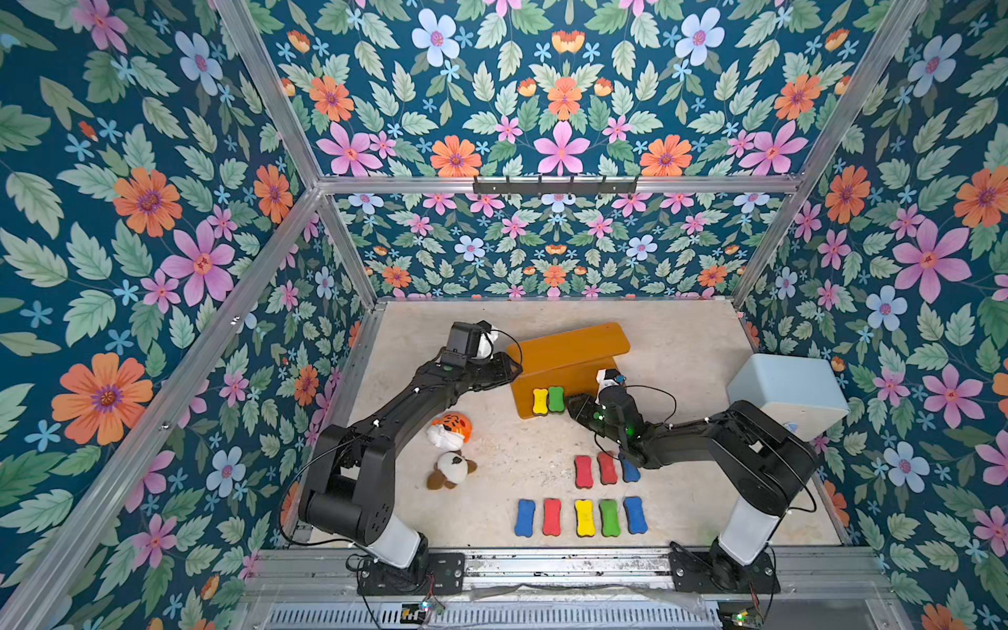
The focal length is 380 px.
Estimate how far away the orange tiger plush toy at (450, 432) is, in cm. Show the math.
Real span ≈ 9.0 cm
Endpoints: (436, 446), (465, 417)
Apparent span = √((465 − 436)² + (446 − 417)²) = 41 px
Depth = focal length × real span / apparent span = 380 × 9.0 / 41 = 83.4 cm
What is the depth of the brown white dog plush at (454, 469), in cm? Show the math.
Real span ≈ 9.1 cm
Endpoints: (434, 469), (475, 469)
Apparent span = 475 − 434 = 41 px
Depth = focal length × real span / apparent span = 380 × 9.1 / 41 = 84.3 cm
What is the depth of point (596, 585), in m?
0.742
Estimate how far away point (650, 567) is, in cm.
76.4
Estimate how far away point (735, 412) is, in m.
0.543
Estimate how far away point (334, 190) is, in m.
0.957
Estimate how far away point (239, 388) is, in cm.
74.6
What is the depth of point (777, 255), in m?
1.082
